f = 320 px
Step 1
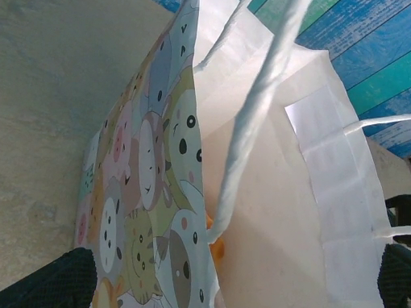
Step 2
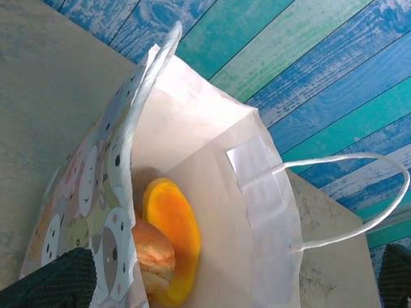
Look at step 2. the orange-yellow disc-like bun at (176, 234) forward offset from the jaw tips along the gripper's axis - 16.7 cm
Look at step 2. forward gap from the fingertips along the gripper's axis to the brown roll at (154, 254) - 9.9 cm
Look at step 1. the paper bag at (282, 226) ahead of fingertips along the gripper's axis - 13.3 cm
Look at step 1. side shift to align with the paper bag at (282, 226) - right by 3.7 cm
